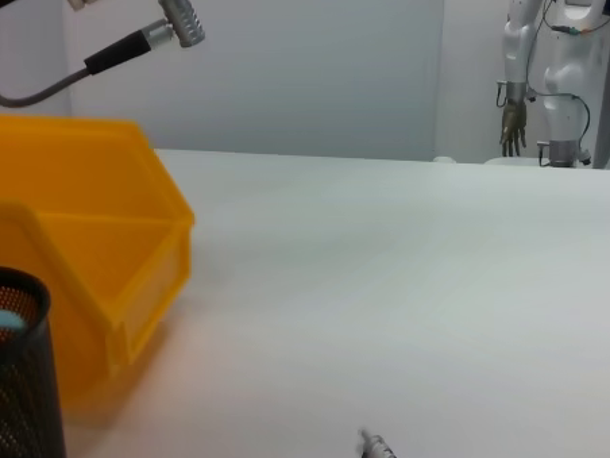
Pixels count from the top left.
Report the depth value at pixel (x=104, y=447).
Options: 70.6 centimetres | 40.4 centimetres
40.4 centimetres
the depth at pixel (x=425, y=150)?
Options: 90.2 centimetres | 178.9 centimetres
90.2 centimetres
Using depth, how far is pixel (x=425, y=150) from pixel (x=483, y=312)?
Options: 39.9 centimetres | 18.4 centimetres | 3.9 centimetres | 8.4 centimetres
39.9 centimetres
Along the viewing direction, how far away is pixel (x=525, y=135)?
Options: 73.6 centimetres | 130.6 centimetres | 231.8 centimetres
231.8 centimetres
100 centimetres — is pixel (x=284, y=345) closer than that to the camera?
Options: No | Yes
Yes
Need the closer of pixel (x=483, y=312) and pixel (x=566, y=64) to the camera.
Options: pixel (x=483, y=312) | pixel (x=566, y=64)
pixel (x=483, y=312)
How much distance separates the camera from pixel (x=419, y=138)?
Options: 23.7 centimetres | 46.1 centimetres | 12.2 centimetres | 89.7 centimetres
89.7 centimetres
